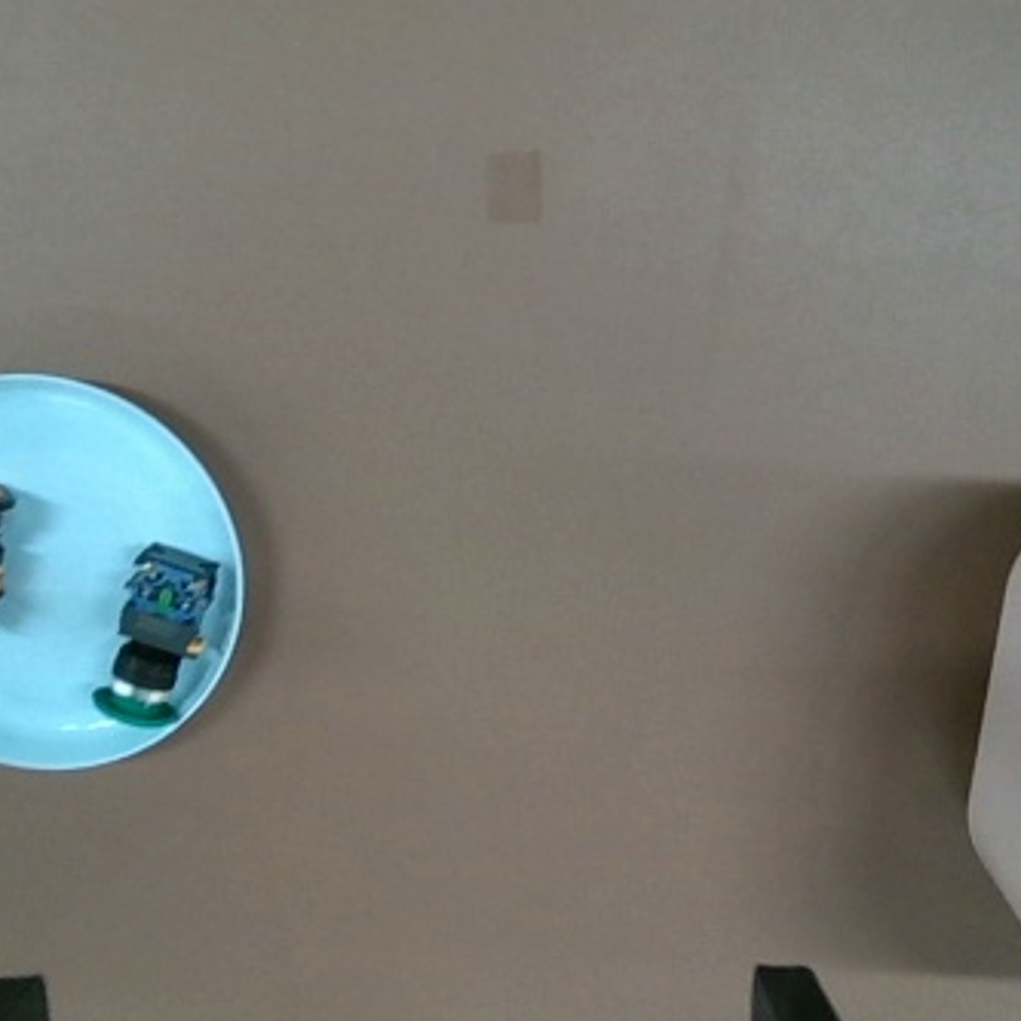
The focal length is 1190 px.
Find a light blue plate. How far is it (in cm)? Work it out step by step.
Pixel: (102, 482)
Edges: (36, 375), (36, 768)
Size in pixels = 768 - 375 = 393 px
Physical size ~ 18.4 cm
Depth = focal length * physical size / size in pixels = 1190 * 18.4 / 393 = 55.7 cm
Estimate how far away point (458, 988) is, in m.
0.60
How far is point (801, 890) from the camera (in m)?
0.59
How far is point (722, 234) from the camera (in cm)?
51.9
